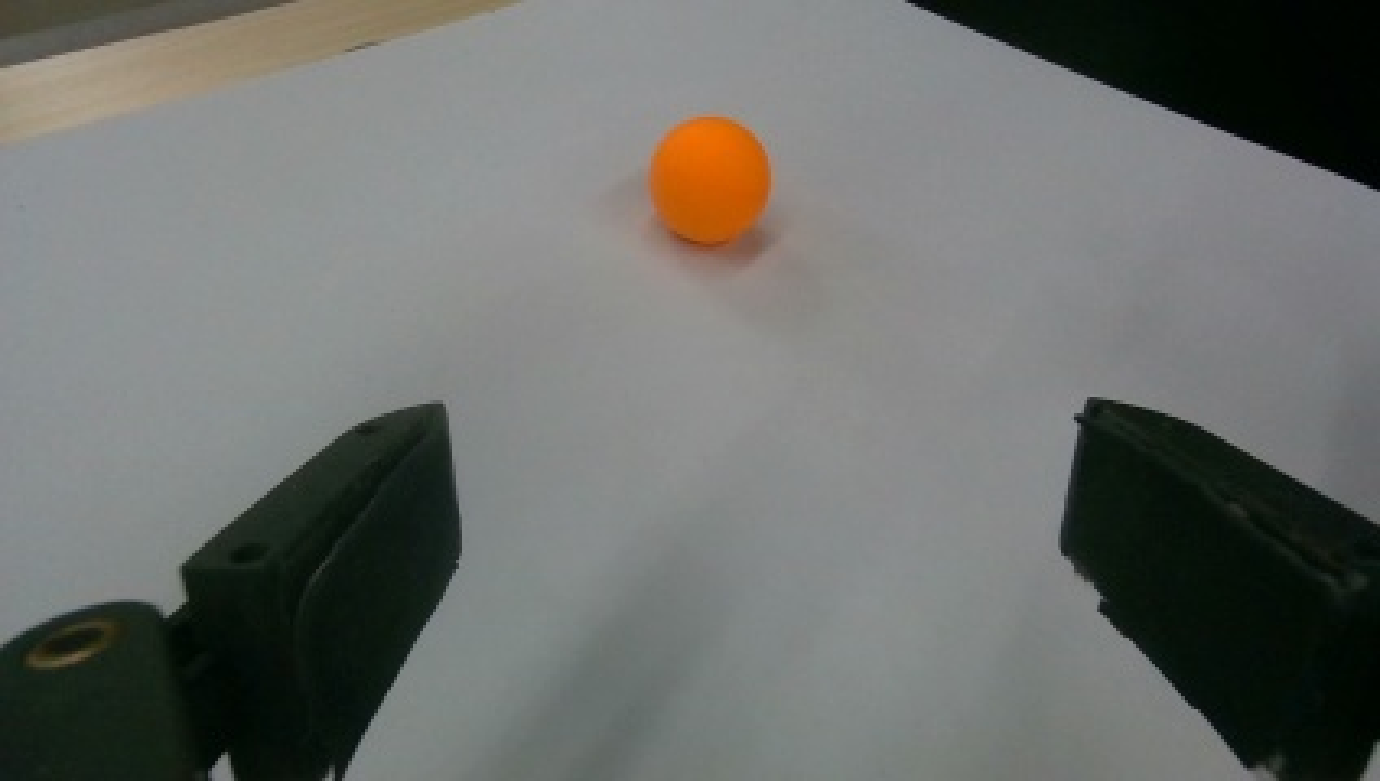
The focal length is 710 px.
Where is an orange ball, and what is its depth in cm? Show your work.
Location: (711, 167)
Endpoints: (709, 118), (709, 242)
Apparent size = 242 - 118 = 124 px
True size ≈ 3.8 cm
Depth = focal length × true size / apparent size = 710 × 3.8 / 124 = 21.8 cm
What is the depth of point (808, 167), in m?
0.280
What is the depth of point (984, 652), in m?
0.160
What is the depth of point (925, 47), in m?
0.366
